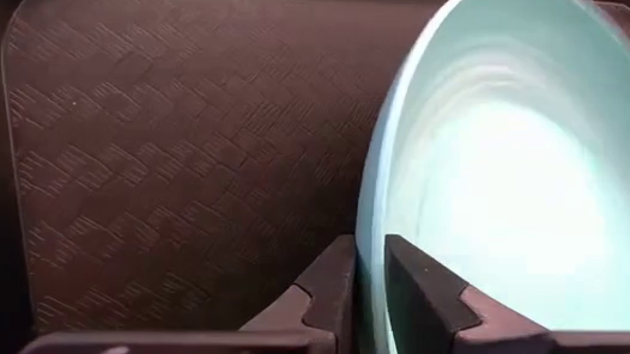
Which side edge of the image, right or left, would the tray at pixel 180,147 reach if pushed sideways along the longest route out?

right

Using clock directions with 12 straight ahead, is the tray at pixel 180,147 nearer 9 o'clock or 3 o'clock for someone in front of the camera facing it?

3 o'clock

